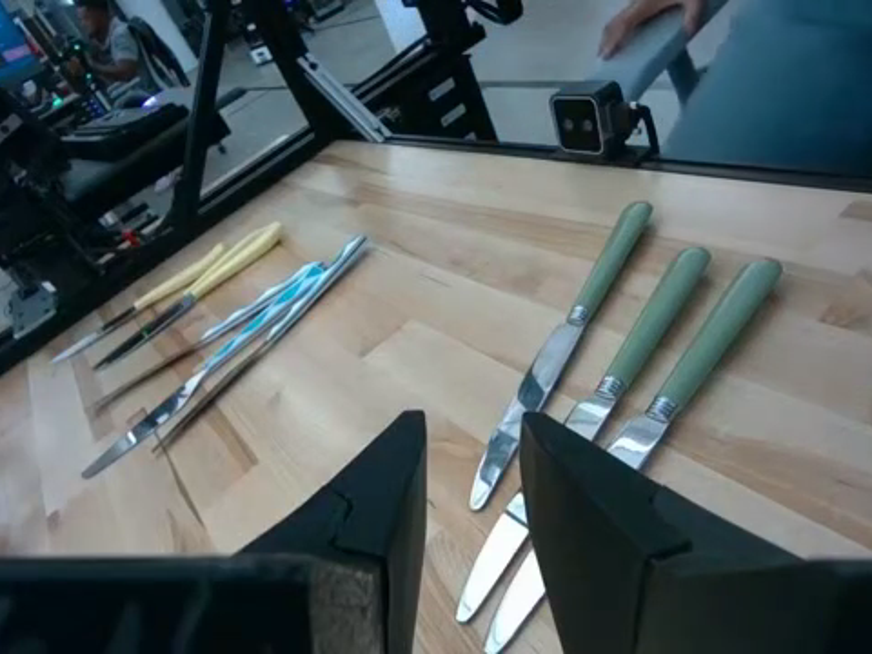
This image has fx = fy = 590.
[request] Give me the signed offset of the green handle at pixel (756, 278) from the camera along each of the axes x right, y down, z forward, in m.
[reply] [0.159, -0.026, 0.278]
